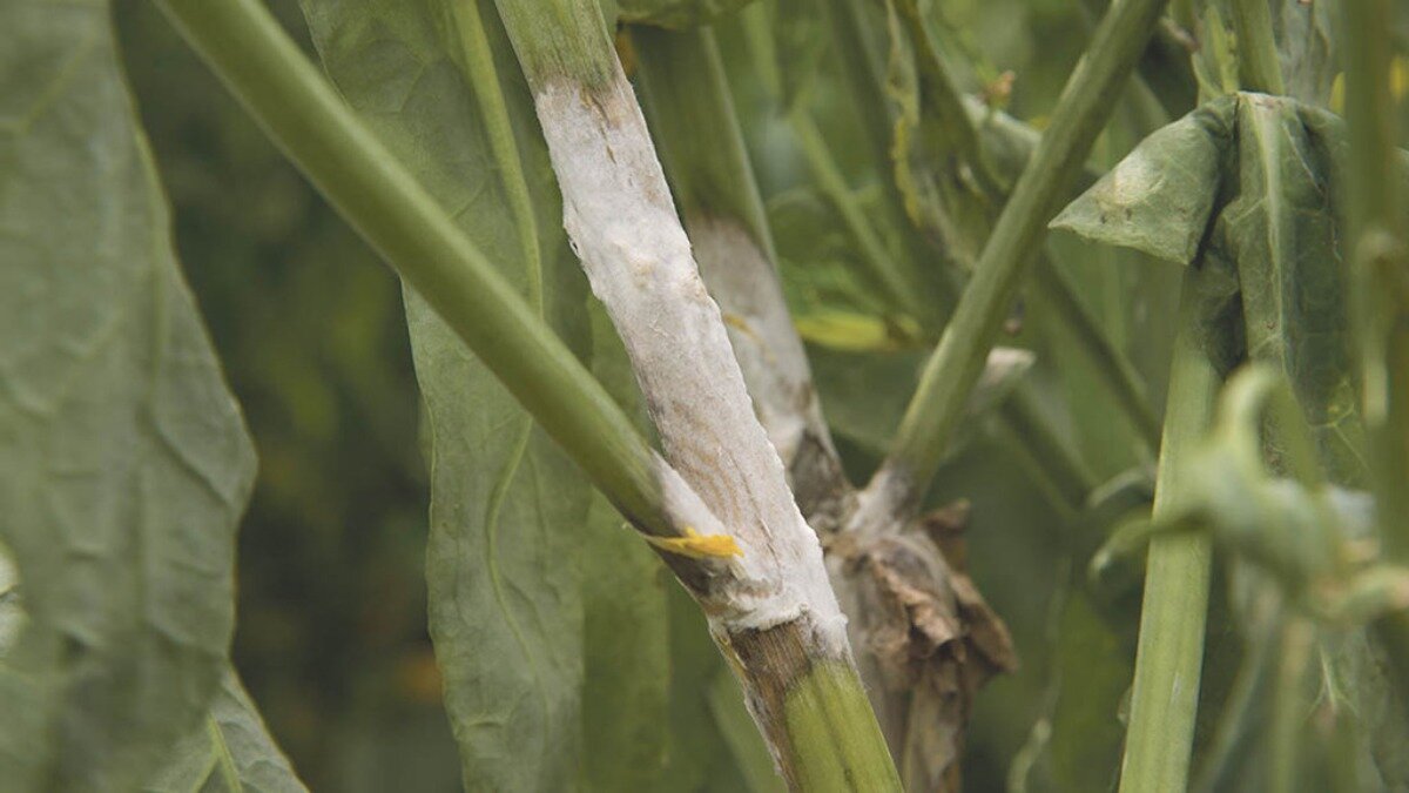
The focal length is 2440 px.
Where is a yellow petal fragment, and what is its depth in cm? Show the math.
Pixel: (698, 545)
Edges: (646, 541), (742, 549)
Apparent span = √((742 − 646)² + (549 − 541)²) = 96 px
Physical span ≈ 1.4 cm
Distance = focal length × physical span / apparent span = 2440 × 1.4 / 96 = 35.6 cm
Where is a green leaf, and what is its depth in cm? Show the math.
Pixel: (1253, 229)
Edges: (1179, 121), (1362, 477)
Apparent span = √((1362 − 1179)² + (477 − 121)²) = 400 px
Physical span ≈ 6.1 cm
Distance = focal length × physical span / apparent span = 2440 × 6.1 / 400 = 37.2 cm
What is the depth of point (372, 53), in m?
0.381
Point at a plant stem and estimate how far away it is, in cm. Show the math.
Pixel: (737, 255)
Edges: (661, 32), (830, 526)
Apparent span = √((830 − 661)² + (526 − 32)²) = 522 px
Physical span ≈ 9.5 cm
Distance = focal length × physical span / apparent span = 2440 × 9.5 / 522 = 44.4 cm
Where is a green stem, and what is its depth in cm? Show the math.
Pixel: (1175, 582)
Edges: (1158, 788), (1197, 264)
Apparent span = √((1197 − 1158)² + (788 − 264)²) = 525 px
Physical span ≈ 7.7 cm
Distance = focal length × physical span / apparent span = 2440 × 7.7 / 525 = 35.8 cm
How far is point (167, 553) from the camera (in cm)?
31.1
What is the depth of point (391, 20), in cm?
38.3
